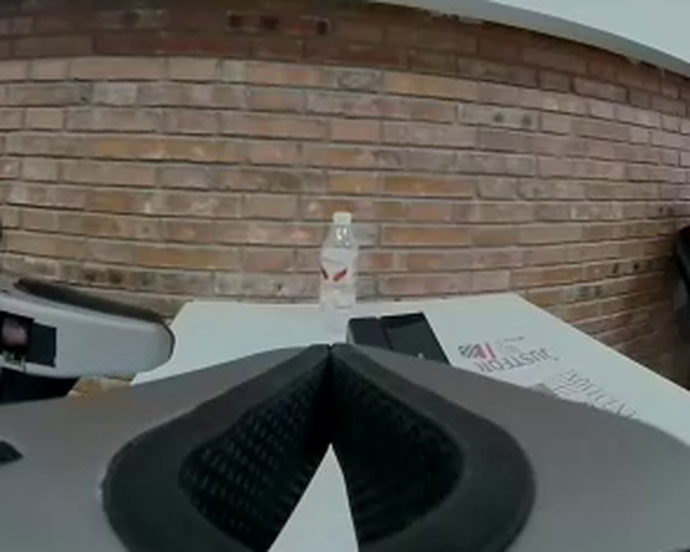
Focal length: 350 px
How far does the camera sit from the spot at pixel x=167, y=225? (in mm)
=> 733 mm from the camera.
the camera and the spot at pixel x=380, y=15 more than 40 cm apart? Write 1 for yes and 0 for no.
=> 1
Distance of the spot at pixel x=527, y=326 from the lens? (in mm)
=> 681 mm.
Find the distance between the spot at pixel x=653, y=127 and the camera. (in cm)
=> 88.6 cm.
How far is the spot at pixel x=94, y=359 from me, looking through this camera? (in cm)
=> 16.1 cm or so.
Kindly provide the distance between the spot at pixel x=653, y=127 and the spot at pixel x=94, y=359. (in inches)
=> 56.7 in
